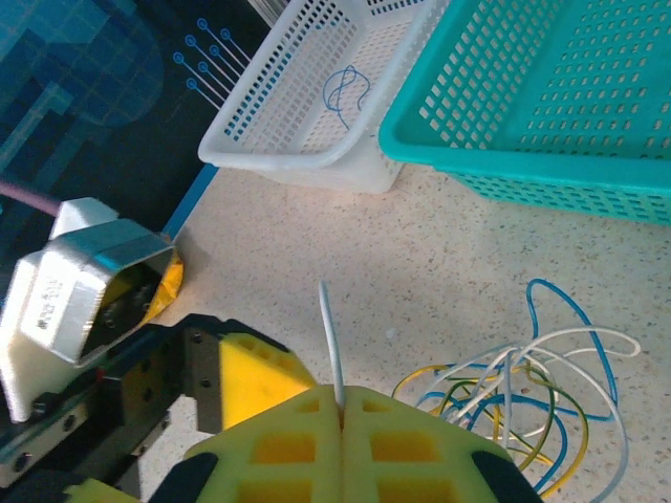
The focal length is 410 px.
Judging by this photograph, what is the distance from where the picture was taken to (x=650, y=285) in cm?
24.7

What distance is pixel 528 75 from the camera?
0.361 meters

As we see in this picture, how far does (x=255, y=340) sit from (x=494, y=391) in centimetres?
16.1

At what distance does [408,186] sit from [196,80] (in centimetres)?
49.2

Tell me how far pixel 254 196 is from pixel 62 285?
17.66 inches

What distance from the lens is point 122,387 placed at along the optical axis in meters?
0.165

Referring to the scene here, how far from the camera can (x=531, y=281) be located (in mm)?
290

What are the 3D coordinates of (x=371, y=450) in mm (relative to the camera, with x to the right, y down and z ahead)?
(6, 32, 67)

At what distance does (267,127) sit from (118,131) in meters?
0.283

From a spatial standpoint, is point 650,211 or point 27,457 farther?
point 650,211

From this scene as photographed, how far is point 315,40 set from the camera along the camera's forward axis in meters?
0.552

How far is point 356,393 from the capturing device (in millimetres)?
86

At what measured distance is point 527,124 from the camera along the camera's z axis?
34.8 cm

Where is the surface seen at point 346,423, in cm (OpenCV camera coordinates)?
(0.2, 3.0, 7.3)

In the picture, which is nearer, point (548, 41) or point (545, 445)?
point (545, 445)

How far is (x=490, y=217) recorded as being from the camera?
0.334 metres

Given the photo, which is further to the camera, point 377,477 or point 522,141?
point 522,141

